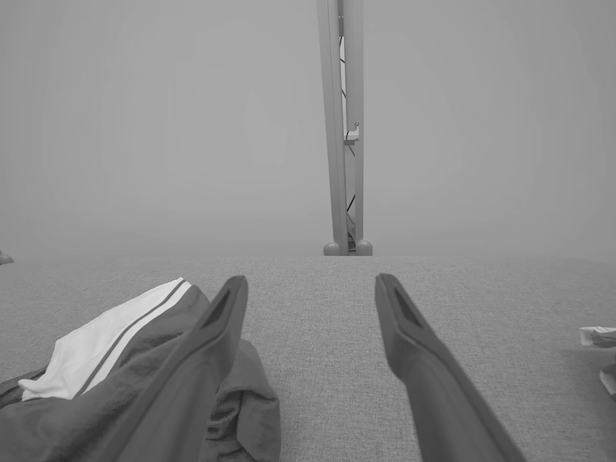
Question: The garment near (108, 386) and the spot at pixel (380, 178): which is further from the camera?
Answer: The spot at pixel (380, 178), I'd say.

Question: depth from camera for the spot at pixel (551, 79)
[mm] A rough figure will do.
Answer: Close to 563 mm.

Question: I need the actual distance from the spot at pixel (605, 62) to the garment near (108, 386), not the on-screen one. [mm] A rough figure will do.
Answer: 816 mm or so.

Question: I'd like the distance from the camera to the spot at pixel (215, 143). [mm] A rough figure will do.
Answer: Approximately 702 mm.

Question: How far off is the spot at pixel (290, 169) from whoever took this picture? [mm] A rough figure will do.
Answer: It's 707 mm away.

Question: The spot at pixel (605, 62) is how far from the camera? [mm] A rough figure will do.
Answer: Roughly 538 mm from the viewpoint.

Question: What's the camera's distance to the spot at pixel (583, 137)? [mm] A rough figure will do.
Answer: Roughly 593 mm from the viewpoint.

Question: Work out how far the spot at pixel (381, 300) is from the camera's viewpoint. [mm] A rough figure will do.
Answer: It's roughly 96 mm from the lens.

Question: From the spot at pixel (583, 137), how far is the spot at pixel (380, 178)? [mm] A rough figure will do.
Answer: About 379 mm apart.

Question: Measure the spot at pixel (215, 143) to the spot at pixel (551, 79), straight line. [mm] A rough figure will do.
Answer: Best guess: 648 mm.

